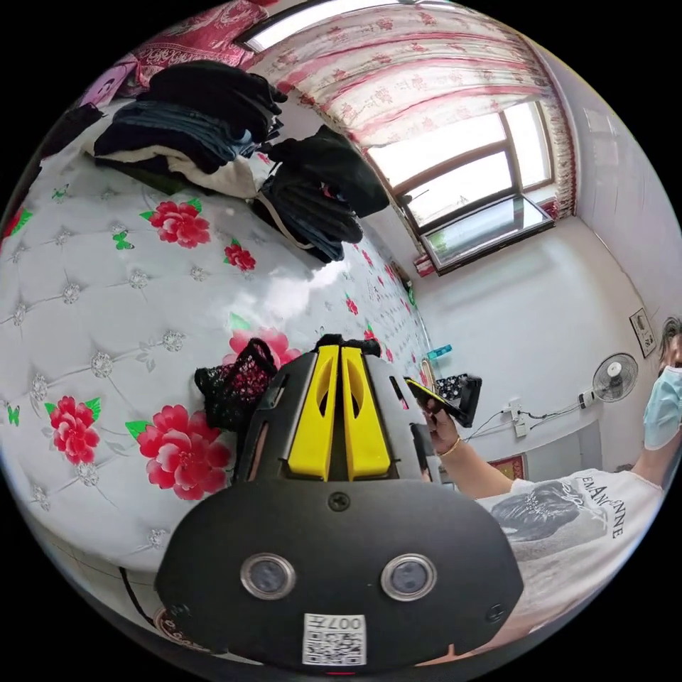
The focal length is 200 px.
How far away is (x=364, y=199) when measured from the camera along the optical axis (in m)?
0.465

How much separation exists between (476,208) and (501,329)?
134.1 cm

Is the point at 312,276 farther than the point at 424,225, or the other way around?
the point at 424,225

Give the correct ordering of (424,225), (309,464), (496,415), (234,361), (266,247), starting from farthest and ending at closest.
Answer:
(424,225), (496,415), (266,247), (234,361), (309,464)

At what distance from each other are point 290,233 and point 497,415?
1861 mm

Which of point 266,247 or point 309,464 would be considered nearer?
point 309,464

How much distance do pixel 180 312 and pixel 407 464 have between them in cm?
34.6

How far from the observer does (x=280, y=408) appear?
0.079 metres

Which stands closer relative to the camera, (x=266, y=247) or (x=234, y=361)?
(x=234, y=361)

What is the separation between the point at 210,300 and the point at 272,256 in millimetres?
245

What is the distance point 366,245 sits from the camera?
4.713 ft

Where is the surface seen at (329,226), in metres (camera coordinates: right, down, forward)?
(-0.045, -0.387, 0.574)

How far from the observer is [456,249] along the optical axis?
5.949 ft

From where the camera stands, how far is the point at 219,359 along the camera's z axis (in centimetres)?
28.0

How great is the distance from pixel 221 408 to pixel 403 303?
5.507 ft

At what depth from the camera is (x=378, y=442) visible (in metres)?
0.068

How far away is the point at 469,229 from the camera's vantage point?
5.617 ft

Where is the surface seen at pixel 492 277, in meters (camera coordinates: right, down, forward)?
(1.515, -0.710, 1.632)

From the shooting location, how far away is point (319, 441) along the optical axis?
0.068 m

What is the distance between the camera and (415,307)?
6.921ft

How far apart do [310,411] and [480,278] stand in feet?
7.490

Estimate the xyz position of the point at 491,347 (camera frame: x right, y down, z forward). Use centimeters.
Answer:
(132.7, -0.2, 150.6)

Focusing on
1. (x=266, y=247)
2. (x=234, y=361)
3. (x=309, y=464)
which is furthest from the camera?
(x=266, y=247)
